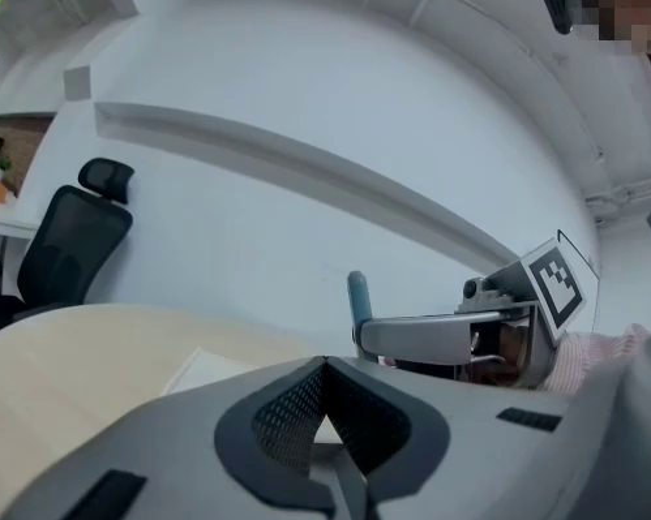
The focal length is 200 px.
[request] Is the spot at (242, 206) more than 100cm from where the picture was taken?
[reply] nope
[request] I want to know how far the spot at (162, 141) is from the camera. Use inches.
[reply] 29.1in
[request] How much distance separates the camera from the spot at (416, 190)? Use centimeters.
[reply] 77.2cm
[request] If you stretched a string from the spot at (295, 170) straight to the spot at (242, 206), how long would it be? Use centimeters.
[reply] 29.0cm
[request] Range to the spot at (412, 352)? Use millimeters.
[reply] 115mm
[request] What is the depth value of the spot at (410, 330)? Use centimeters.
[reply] 11.9cm
